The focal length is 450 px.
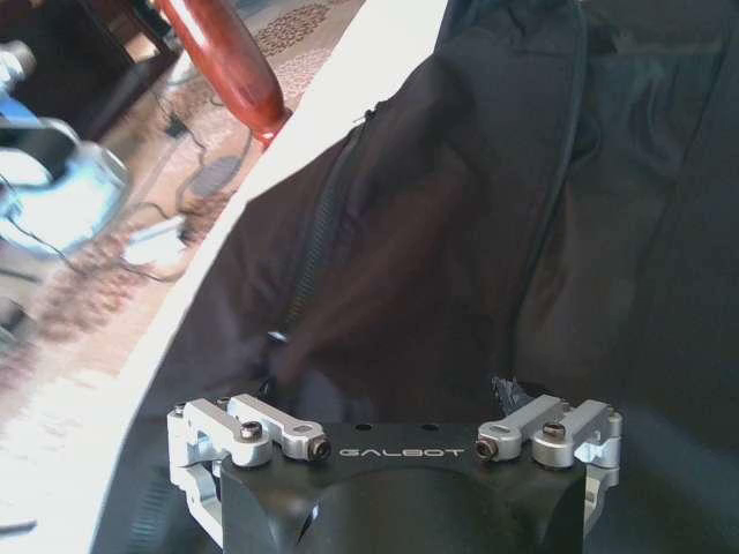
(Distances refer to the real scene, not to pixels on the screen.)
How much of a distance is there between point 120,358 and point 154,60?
8.492 ft

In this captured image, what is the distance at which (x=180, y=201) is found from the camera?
1.898m

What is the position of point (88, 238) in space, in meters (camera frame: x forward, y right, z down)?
(2.027, -1.244, -0.191)

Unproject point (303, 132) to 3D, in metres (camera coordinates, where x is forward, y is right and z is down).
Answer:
(0.499, -0.067, -0.164)

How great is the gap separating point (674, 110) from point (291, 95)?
201.4 cm

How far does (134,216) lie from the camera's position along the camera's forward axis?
198.4 centimetres

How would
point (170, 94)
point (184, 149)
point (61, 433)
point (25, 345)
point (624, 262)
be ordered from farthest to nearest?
point (170, 94)
point (184, 149)
point (25, 345)
point (61, 433)
point (624, 262)

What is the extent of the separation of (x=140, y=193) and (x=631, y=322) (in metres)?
2.256

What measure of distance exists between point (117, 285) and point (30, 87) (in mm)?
1755

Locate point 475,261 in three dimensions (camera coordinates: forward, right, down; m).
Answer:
(0.274, 0.068, -0.012)

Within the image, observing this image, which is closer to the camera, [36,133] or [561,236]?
[561,236]

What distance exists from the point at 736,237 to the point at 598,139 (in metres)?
0.108

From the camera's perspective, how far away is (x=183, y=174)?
80.59 inches

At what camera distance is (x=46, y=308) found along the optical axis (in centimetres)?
179.4

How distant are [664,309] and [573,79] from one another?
0.184 meters

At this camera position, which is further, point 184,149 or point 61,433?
point 184,149

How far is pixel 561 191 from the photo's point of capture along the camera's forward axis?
293 millimetres

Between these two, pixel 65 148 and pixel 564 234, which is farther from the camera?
pixel 65 148

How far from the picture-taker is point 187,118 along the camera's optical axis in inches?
96.14

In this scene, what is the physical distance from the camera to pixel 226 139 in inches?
82.47

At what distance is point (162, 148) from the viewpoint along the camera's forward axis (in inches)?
91.60

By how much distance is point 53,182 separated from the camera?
1925 mm

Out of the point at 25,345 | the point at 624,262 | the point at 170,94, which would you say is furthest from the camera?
the point at 170,94
